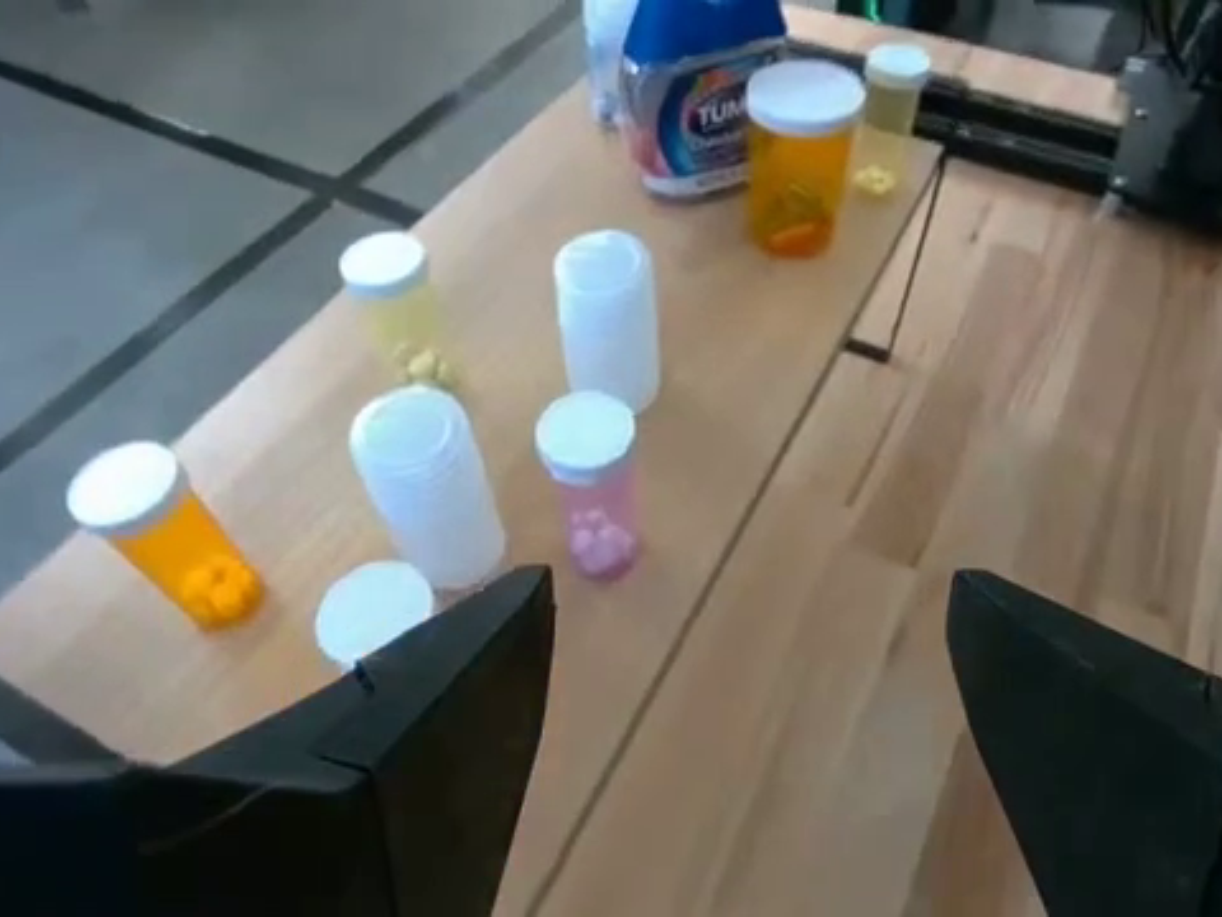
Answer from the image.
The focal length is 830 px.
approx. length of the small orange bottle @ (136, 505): 0.06 metres
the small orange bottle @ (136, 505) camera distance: 0.21 metres
